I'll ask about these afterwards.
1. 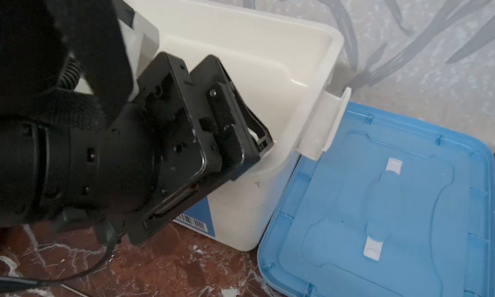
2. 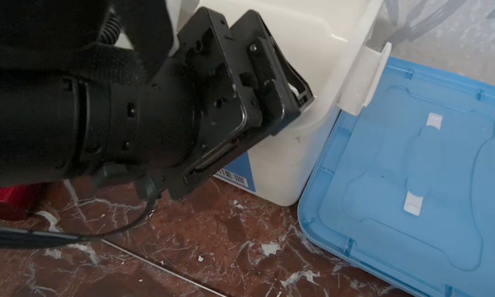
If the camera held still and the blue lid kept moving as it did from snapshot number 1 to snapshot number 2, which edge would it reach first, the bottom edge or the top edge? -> the top edge
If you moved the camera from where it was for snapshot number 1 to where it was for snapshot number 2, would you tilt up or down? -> down
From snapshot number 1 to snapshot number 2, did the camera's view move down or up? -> down
